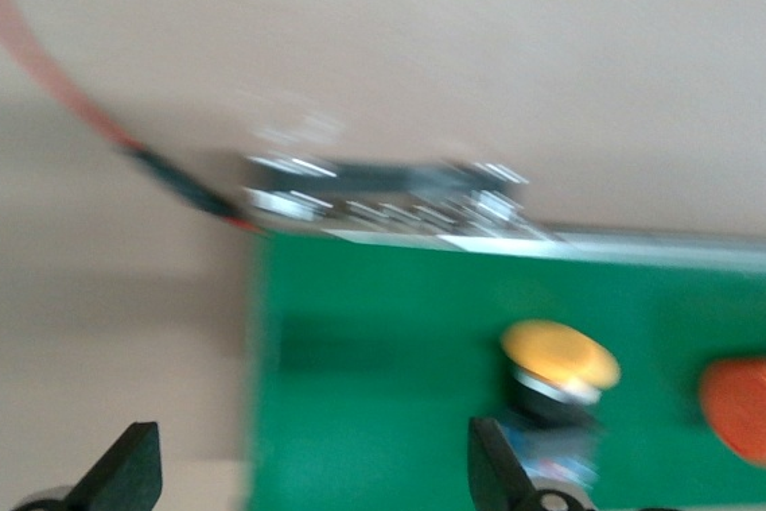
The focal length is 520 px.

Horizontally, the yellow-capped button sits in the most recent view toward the right.
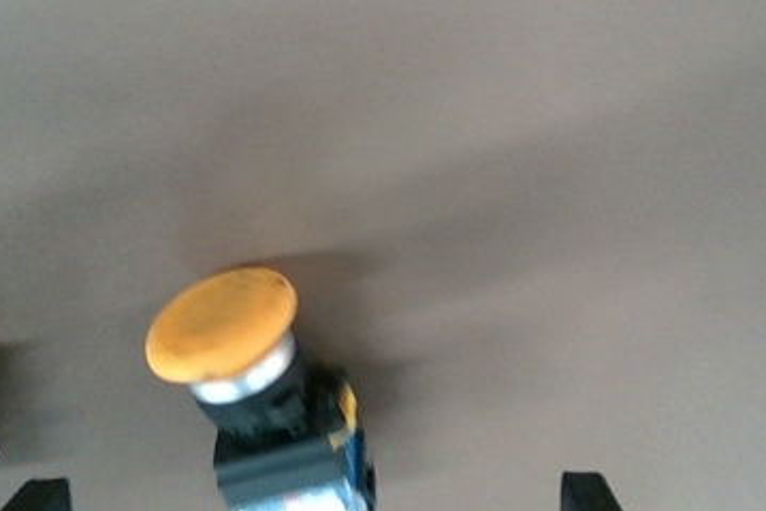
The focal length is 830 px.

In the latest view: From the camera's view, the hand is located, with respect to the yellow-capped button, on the right.
